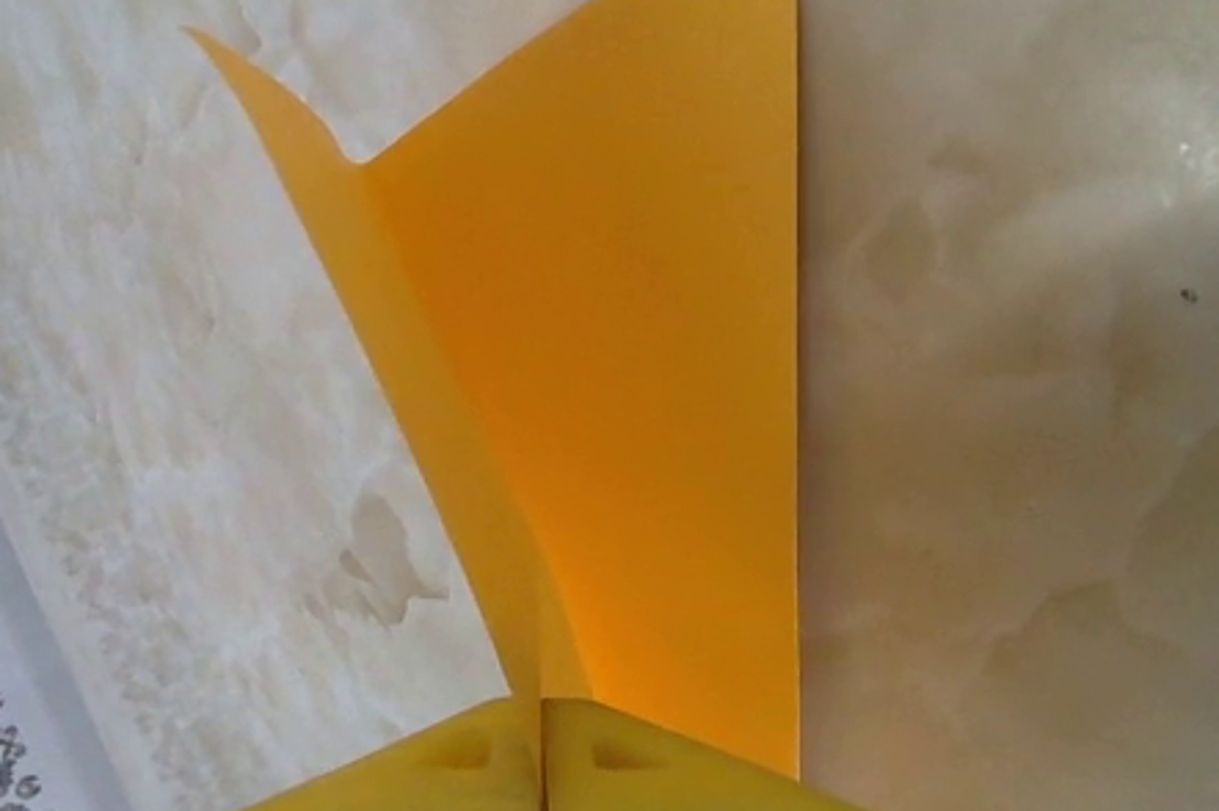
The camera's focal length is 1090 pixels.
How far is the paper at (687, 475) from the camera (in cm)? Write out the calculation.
Physical span ≈ 10.1 cm
Opposite edges: (527, 44), (796, 765)
Apparent span = sqrt((796 - 527)^2 + (765 - 44)^2) = 770 px
Depth = focal length * physical span / apparent span = 1090 * 10.1 / 770 = 14.3 cm
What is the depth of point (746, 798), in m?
0.072
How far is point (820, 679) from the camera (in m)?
0.138
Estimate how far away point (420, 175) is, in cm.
16.1
